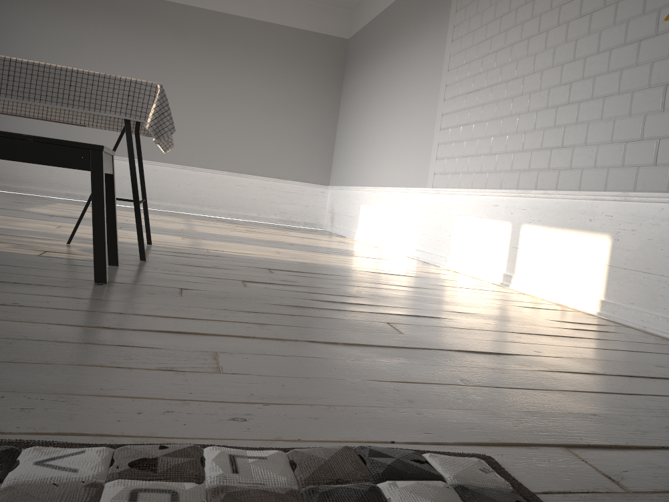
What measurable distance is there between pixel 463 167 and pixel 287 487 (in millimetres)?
3813

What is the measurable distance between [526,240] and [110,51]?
584 centimetres

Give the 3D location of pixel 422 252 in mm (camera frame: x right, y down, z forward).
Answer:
(723, 9, 4860)

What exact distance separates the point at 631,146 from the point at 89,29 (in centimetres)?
653

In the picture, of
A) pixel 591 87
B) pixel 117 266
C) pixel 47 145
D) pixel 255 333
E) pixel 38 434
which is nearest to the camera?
pixel 38 434

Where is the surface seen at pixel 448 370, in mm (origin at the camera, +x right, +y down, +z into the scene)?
(278, 289, 1460)

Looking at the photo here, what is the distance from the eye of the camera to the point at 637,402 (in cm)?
140

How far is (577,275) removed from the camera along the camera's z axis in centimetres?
304

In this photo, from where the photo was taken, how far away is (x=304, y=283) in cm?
260

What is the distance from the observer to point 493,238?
385 cm

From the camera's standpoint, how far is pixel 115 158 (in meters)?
7.27

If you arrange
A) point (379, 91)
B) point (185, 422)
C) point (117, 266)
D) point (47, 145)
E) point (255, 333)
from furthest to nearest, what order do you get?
1. point (379, 91)
2. point (117, 266)
3. point (47, 145)
4. point (255, 333)
5. point (185, 422)

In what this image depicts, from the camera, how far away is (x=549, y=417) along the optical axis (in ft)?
3.91

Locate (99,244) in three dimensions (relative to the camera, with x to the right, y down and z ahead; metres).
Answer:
(-0.78, -0.02, 1.97)

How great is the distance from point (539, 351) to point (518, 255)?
1.83m

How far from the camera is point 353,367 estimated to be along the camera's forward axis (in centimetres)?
137

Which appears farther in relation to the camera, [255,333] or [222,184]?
[222,184]

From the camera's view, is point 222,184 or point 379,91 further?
point 222,184

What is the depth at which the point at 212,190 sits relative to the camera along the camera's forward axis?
764 centimetres

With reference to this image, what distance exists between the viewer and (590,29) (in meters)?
3.06

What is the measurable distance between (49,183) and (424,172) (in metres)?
4.72

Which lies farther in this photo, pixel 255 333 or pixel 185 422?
pixel 255 333

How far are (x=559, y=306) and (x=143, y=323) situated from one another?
2.21 m
